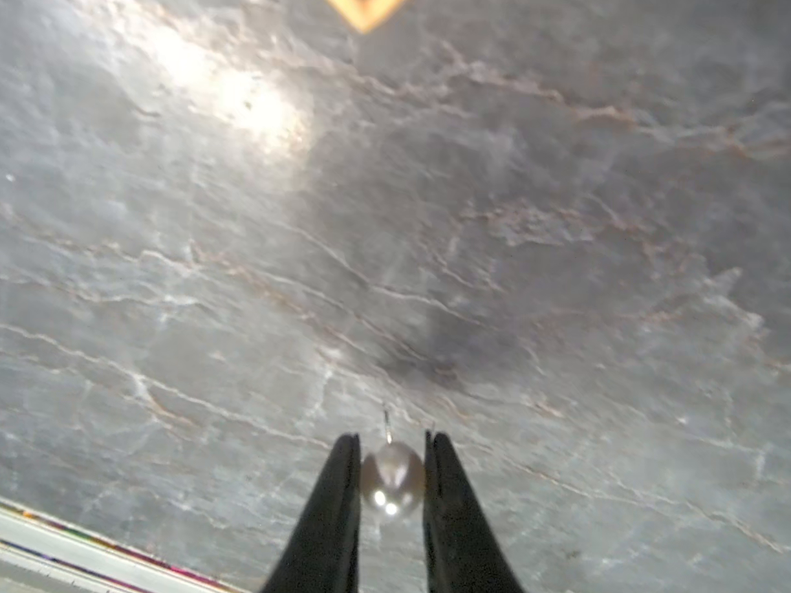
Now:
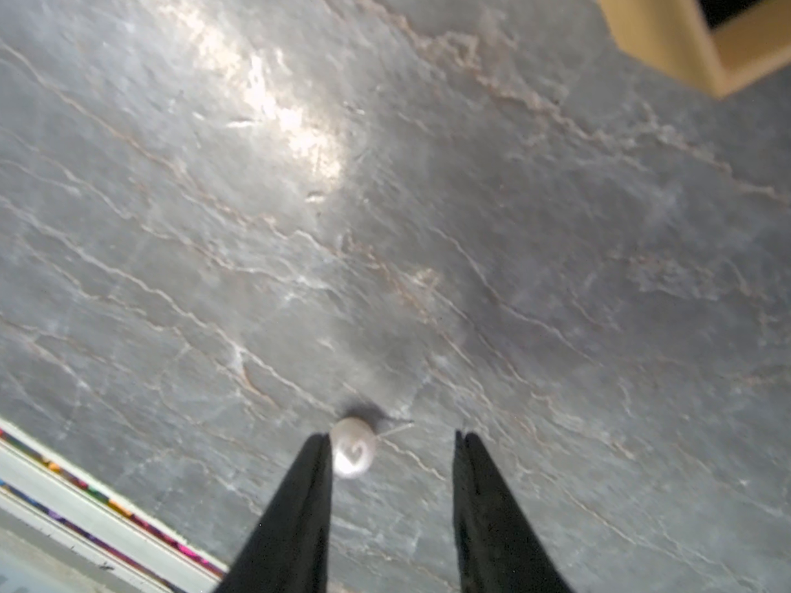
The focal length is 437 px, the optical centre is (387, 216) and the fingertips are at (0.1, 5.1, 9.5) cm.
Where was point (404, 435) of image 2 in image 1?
[327, 432]
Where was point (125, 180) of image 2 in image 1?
out of view
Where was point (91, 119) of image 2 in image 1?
out of view
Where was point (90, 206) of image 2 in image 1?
out of view
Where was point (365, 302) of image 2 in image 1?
[238, 310]
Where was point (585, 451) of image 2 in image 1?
[510, 417]
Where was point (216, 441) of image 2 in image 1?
[154, 467]
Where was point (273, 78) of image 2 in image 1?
[54, 98]
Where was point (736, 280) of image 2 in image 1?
[606, 215]
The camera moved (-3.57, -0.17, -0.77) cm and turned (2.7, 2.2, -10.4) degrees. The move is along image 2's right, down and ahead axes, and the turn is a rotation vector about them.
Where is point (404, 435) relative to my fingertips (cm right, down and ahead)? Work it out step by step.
Same point in image 1: (327, 432)
Lens distortion: small
Corrected for the turn = (327, 432) rotated by (-2.7, -2.2, 10.4) degrees = (267, 443)
Parallax in x = 267 − 404 = -137 px
Pixels from centre = 267 − 387 = -120 px
Depth = (focal length × move right − pixels from centre × move ahead) / parallax = (437 × (-3.57) − (-120) × (-0.77)) / (-137) = (-1560.09 − 92.4) / (-137) = -1652.49 / (-137) = 12.1 cm
Right of the camera ≈ 0.5 cm
Down from the camera ≈ 5.6 cm
Offset = (right, down, depth) − fingertips = (0.5, 5.6, 12.1) − (0.1, 5.1, 9.5) = (0.4, 0.5, 2.6) cm
Between the fingers? no
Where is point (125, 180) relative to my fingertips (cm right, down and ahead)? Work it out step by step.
Same point in image 1: out of view, so can't triangulate
Depth by eye ≈ 9.8 cm
Right of the camera = (x − centre x) × depth / focal length = (125 − 387) × 9.8 / 437 = -5.9 cm
Down from the camera = (y − centre y) × depth / focal length = (180 − 216) × 9.8 / 437 = -0.8 cm
Offset = (right, down, depth) − fingertips = (-5.9, -0.8, 9.8) − (0.1, 5.1, 9.5) = (-6.0, -5.9, 0.3) cm
Between the fingers? no
